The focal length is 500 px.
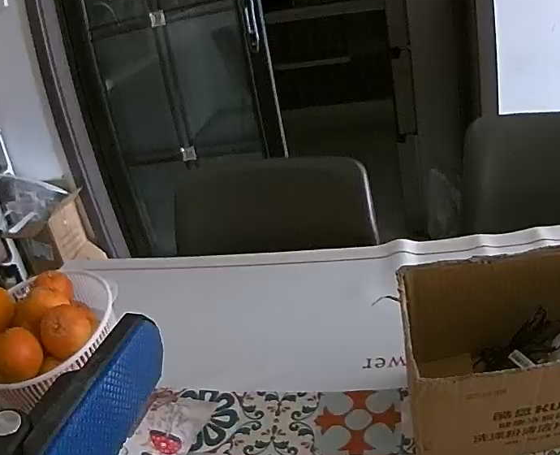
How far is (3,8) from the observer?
5.093 feet

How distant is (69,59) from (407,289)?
1688mm

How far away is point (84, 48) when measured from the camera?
1690 millimetres

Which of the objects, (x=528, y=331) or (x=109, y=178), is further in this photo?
(x=109, y=178)

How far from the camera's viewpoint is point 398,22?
5.274 feet

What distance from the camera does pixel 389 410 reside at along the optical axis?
0.520m

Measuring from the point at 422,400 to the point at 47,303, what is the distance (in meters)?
0.496

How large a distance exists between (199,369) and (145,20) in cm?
138.3

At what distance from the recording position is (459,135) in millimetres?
1728

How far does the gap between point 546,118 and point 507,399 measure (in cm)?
67.1

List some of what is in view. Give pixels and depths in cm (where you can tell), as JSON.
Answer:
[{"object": "open cardboard box", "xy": [503, 405], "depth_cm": 37.1}, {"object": "black cable", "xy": [524, 339]}]

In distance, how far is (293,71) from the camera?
343.5cm

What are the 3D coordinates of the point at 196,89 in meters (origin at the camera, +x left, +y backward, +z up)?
(0.311, -1.731, 0.483)

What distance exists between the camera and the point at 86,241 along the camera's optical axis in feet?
6.479

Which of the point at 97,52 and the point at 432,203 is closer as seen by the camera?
the point at 97,52

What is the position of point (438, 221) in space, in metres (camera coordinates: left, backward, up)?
(-0.618, -1.886, 0.019)

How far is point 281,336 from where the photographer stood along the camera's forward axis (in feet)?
2.185

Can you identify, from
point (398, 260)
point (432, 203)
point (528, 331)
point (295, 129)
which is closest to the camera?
point (528, 331)
